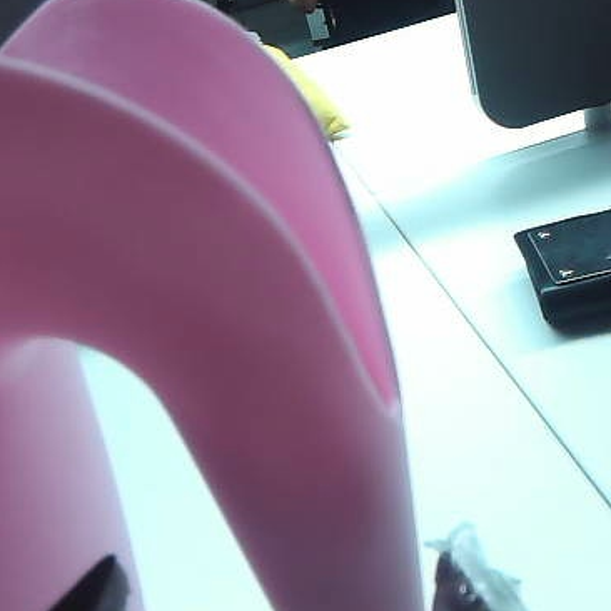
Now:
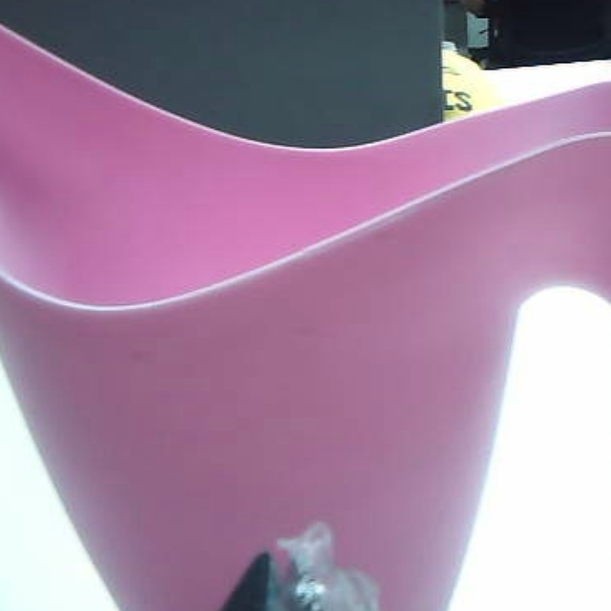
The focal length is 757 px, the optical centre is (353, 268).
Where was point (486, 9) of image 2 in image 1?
out of view
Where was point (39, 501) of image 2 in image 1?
out of view
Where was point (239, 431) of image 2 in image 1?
out of view
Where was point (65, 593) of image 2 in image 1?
out of view
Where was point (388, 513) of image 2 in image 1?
out of view
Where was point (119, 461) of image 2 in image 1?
out of view
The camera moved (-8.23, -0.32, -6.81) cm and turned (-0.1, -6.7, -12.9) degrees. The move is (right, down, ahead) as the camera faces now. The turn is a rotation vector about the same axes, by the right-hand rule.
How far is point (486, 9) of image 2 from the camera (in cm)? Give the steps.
Match in image 1: out of view, so can't triangulate
Estimated depth ≈ 304.5 cm
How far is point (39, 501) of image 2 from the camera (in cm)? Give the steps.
Match in image 1: out of view, so can't triangulate
Estimated depth ≈ 38.1 cm
